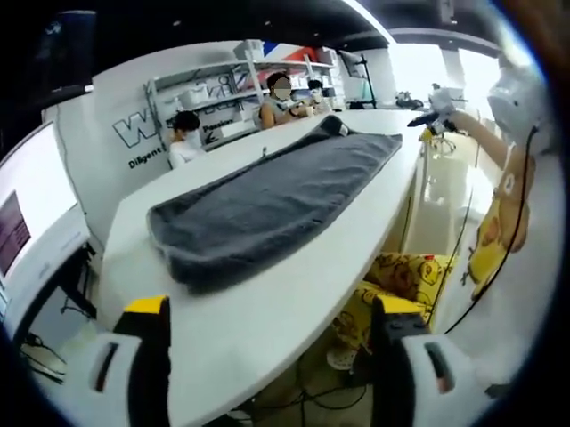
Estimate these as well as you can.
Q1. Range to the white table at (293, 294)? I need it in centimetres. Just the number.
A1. 16.8

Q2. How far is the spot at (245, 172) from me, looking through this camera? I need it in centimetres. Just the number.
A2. 48.6

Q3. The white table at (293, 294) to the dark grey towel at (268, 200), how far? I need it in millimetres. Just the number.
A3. 187

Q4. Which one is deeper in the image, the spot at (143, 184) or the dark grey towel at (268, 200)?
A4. spot at (143, 184)

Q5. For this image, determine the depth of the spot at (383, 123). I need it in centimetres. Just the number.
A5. 83.2

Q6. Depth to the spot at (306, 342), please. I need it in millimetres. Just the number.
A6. 128

